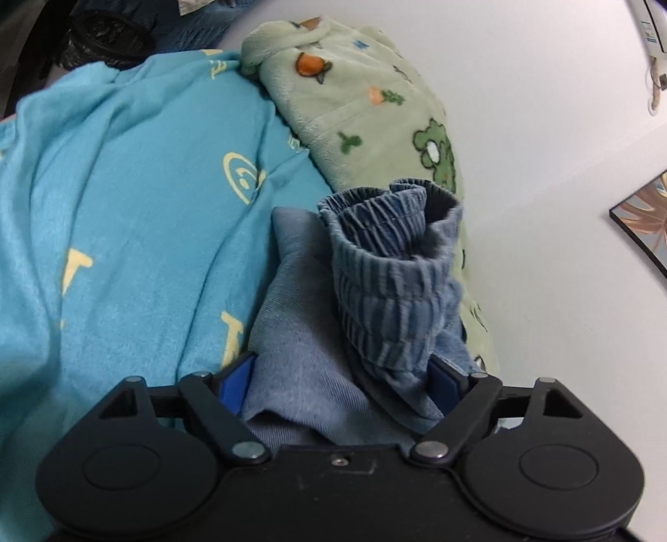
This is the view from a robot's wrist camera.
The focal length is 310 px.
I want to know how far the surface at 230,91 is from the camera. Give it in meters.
Around 0.311 meters.
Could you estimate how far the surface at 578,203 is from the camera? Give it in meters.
Around 0.944 meters.
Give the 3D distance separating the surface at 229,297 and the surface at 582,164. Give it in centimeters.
Around 147.6 centimeters.
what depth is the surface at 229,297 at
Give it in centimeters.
Around 16.9 centimeters.
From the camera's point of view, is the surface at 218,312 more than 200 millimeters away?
No.
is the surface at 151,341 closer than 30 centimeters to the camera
Yes.
